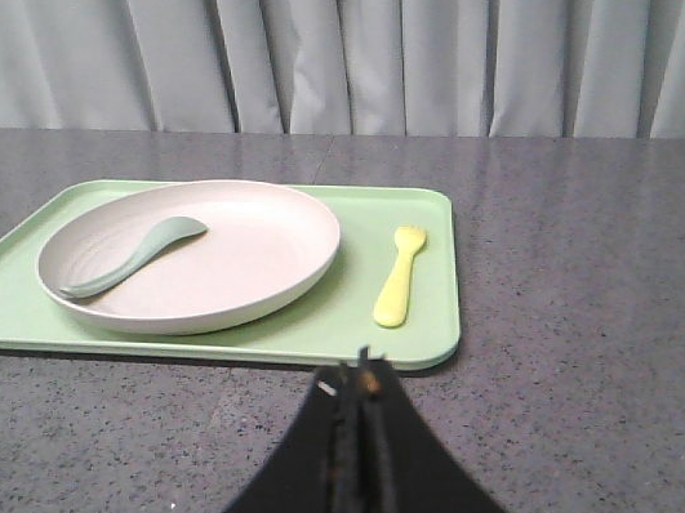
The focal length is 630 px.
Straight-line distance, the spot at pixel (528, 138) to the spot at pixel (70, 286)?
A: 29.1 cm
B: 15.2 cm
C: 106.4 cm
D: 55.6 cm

D

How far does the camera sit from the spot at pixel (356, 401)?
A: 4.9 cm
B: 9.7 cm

B

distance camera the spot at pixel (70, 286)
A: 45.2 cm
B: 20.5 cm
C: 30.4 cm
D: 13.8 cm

A

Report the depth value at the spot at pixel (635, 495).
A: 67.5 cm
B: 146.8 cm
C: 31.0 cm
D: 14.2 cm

C

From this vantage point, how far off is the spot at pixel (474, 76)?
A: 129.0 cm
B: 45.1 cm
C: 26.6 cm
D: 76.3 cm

D

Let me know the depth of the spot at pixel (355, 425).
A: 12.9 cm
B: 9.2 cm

B

